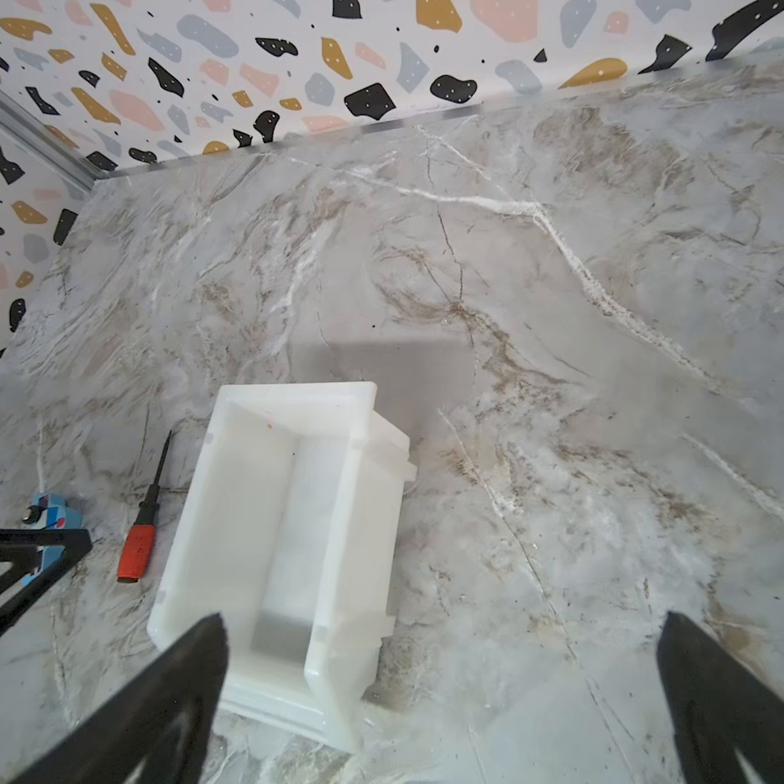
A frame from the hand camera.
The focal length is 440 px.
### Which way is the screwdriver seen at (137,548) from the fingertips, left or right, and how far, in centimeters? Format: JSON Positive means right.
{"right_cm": -24.8}

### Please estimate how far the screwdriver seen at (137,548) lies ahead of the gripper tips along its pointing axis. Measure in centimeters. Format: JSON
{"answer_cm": 20.8}

